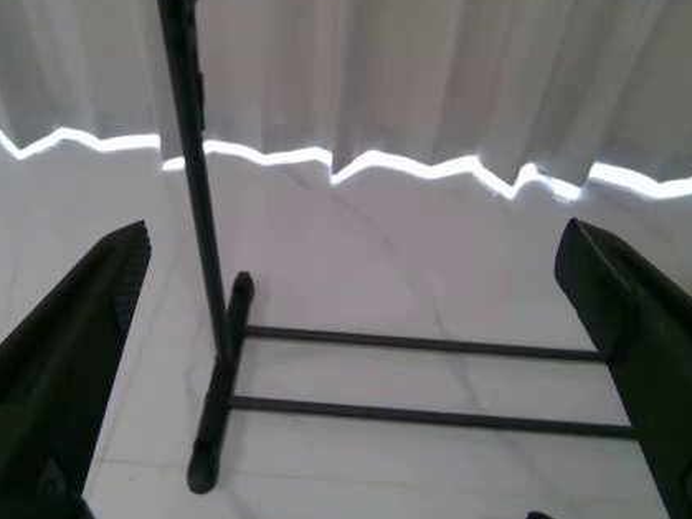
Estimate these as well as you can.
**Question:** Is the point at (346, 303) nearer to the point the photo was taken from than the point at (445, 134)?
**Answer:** Yes.

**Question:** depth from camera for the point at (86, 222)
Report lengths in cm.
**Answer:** 112.2 centimeters.

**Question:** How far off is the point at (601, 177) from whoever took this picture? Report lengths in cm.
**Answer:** 135.9 centimeters.

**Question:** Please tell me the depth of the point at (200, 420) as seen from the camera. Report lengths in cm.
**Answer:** 78.7 centimeters.

